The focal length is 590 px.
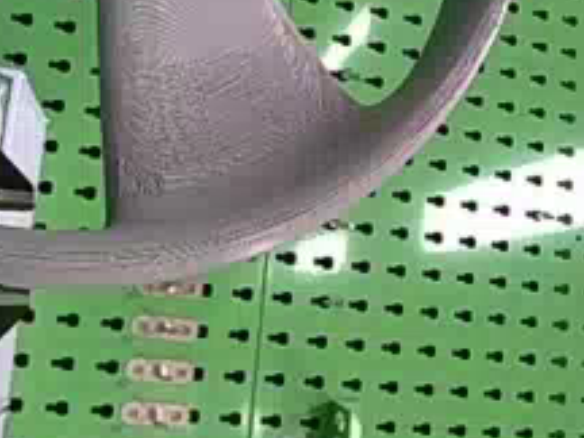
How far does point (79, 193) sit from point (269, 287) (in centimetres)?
24.8

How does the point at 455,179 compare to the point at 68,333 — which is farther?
the point at 455,179

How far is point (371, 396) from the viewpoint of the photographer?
0.713 metres

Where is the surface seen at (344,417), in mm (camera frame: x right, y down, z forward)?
(58, 223, 648)

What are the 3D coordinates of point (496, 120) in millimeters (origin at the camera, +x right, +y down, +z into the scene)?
(276, -133, 813)

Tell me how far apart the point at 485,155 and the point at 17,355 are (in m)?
0.634

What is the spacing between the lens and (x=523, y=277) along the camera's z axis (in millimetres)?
789

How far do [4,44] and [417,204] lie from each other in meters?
0.535

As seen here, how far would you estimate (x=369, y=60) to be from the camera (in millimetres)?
777

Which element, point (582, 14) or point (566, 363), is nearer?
point (566, 363)

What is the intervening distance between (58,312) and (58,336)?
0.027m

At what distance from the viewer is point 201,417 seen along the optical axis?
657mm

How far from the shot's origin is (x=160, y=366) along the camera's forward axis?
65.1cm

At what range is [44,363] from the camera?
24.56 inches

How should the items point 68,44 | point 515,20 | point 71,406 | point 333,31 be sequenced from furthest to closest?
point 515,20, point 333,31, point 68,44, point 71,406

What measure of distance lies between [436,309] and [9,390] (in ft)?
1.695

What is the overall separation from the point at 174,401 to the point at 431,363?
0.323m

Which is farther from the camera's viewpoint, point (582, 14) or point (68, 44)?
point (582, 14)

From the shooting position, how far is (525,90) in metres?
0.832

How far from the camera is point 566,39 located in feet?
2.823

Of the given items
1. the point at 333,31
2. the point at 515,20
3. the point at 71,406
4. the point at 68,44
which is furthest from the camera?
the point at 515,20

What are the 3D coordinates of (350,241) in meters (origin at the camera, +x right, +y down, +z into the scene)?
(0.071, 0.029, 0.735)

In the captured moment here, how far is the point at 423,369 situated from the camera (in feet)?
2.411
